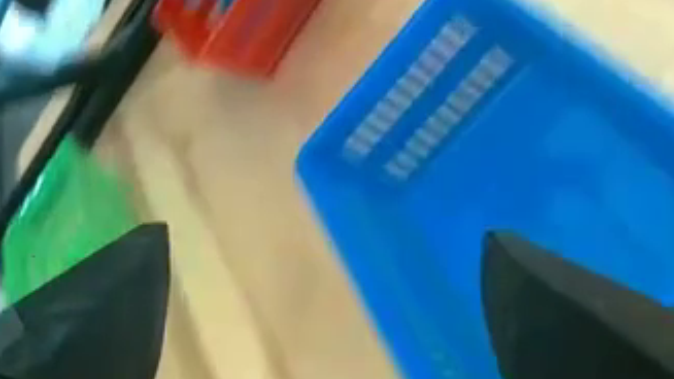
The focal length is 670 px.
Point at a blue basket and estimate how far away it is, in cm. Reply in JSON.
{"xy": [493, 132], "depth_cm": 29.2}
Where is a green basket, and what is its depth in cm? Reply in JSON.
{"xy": [89, 198], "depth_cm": 49.3}
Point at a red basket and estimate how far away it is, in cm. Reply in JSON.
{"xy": [236, 38], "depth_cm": 42.1}
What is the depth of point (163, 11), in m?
0.499
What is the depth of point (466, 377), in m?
0.222
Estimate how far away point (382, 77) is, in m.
0.284
